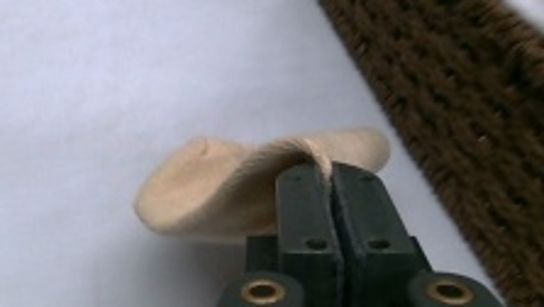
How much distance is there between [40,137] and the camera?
0.672ft

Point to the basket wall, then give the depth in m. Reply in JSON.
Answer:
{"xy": [530, 166], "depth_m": 0.160}

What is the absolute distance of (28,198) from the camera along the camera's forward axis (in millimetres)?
188

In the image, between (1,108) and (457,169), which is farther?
(1,108)

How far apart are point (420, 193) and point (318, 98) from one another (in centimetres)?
6.1

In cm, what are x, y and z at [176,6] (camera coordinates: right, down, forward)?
(-4.7, -7.2, 26.2)

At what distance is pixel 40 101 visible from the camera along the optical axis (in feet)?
0.710

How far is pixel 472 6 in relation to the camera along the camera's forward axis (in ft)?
0.561

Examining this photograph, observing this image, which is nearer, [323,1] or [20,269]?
[20,269]

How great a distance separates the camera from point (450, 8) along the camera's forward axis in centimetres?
18.1

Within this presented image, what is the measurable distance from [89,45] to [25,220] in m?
0.092

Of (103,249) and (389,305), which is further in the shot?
(103,249)

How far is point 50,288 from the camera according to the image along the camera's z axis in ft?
0.552

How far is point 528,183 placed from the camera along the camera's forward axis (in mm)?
163

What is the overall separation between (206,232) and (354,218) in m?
0.073

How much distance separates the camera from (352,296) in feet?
0.264

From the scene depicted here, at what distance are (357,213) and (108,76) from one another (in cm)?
16.7

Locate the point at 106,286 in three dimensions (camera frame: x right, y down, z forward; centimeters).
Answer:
(-5.4, 4.3, 17.1)
